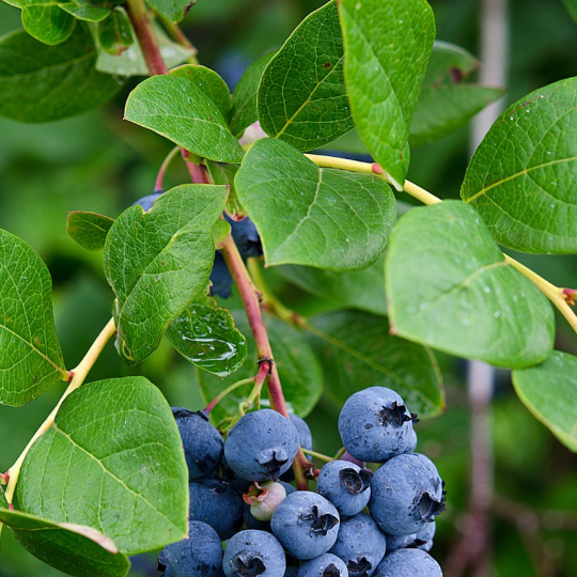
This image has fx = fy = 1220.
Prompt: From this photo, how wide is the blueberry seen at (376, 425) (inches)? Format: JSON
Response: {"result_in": 0.6}

